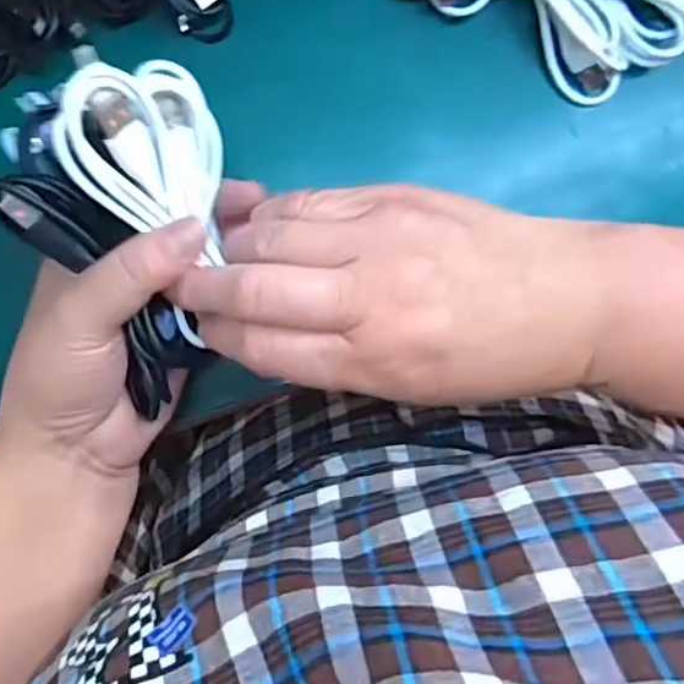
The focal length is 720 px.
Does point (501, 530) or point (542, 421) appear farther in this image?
point (542, 421)

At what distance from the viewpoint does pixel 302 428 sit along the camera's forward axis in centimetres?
38.6

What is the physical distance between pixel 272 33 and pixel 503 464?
0.236 metres

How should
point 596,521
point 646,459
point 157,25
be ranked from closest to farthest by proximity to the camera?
point 596,521 < point 646,459 < point 157,25

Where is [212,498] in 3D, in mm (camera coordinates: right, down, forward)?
(-72, 84, 391)

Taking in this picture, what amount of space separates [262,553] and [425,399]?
0.076 meters

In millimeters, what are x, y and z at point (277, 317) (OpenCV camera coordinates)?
(-22, -8, 231)

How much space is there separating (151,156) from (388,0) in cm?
16.9

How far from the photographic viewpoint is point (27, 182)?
23.8cm

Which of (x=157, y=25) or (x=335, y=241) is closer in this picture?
(x=335, y=241)

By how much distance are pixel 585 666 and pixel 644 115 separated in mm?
272

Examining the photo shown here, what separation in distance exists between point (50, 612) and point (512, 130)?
298 millimetres

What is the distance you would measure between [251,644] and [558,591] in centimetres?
8.6

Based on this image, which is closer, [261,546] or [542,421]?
[261,546]

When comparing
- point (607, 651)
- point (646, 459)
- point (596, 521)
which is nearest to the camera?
point (607, 651)

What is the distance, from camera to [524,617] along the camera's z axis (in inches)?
8.04

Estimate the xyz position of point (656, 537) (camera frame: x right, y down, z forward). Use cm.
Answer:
(8.5, 5.3, 21.7)

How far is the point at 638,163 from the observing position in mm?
363

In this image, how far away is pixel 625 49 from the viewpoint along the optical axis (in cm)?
34.5

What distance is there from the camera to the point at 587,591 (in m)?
0.207

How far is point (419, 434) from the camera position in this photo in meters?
0.360

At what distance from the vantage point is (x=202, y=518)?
1.263 feet

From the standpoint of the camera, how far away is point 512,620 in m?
0.204
